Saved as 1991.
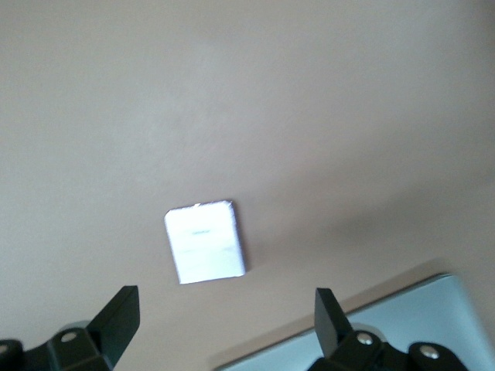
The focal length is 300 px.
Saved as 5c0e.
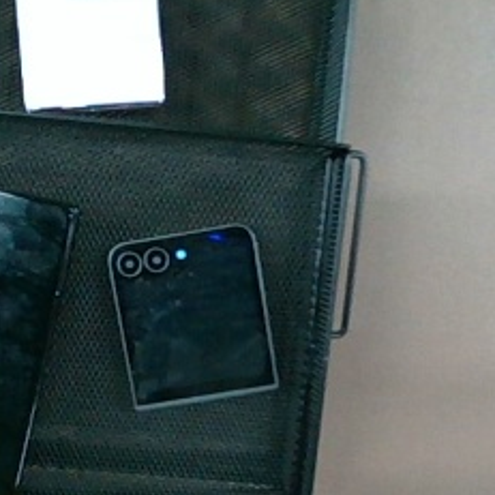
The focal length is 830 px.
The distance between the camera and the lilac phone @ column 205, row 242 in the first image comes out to 33.4 cm.
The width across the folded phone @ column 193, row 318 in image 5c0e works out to 7.1 cm.
